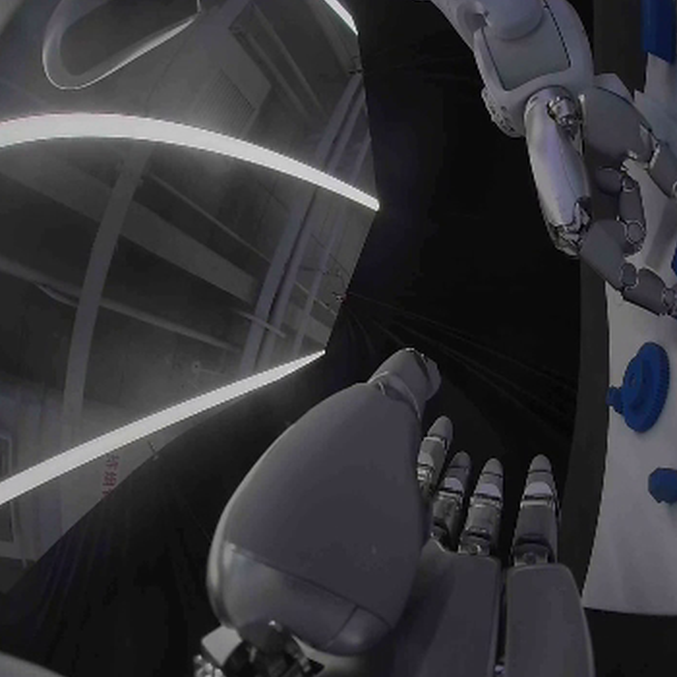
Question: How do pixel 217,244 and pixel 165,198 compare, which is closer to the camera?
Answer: Of the two, pixel 217,244 and pixel 165,198, the one nearest the camera is pixel 165,198.

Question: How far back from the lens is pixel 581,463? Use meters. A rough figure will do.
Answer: The estimated depth of pixel 581,463 from the camera is 0.2m.

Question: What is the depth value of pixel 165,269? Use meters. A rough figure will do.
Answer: The estimated depth of pixel 165,269 from the camera is 2.0m.

